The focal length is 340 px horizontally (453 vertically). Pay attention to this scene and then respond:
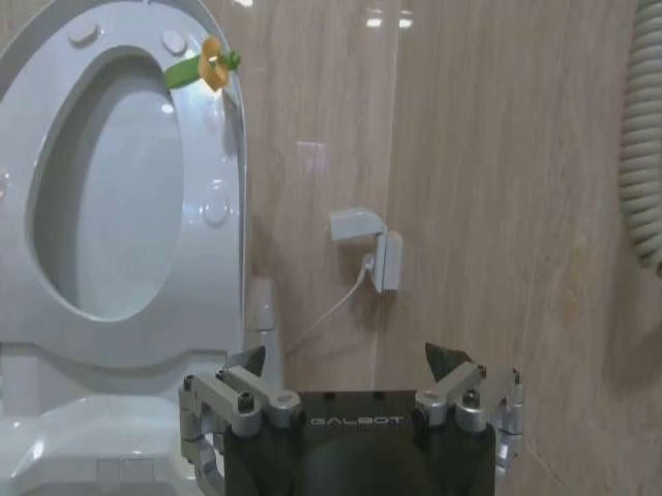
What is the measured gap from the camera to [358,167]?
2.569ft

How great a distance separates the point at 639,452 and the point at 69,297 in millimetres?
644

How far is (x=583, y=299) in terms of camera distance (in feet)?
0.844

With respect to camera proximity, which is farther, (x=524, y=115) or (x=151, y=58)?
(x=151, y=58)

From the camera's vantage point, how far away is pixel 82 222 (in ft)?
1.659

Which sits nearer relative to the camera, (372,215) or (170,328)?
(170,328)

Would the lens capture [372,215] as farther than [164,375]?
Yes

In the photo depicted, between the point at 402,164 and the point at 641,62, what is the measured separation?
55.8 centimetres

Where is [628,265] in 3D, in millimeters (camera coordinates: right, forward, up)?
(198, 225, -3)

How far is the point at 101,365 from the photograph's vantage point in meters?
0.457

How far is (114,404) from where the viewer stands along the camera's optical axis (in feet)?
1.616

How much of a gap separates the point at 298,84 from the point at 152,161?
0.374m

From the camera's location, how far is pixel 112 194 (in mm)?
512

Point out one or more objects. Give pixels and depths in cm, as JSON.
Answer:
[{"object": "lid", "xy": [104, 197], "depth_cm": 51.2}]

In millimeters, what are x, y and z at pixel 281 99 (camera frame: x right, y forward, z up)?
(-121, 771, 274)

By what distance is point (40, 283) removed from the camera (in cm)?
43.6

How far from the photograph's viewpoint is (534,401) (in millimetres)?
304

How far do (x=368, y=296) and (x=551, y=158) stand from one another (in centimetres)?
52.6
